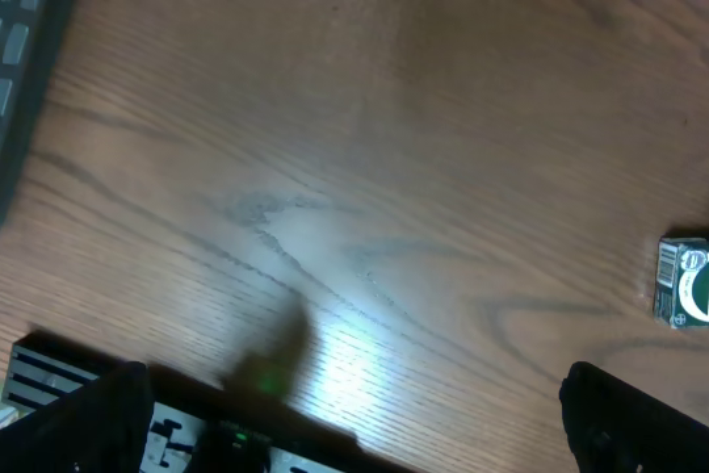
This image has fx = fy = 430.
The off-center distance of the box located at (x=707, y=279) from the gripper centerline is two hundred fifty-four millimetres right.
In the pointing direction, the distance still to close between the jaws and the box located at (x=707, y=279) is one hundred eighty-seven millimetres.
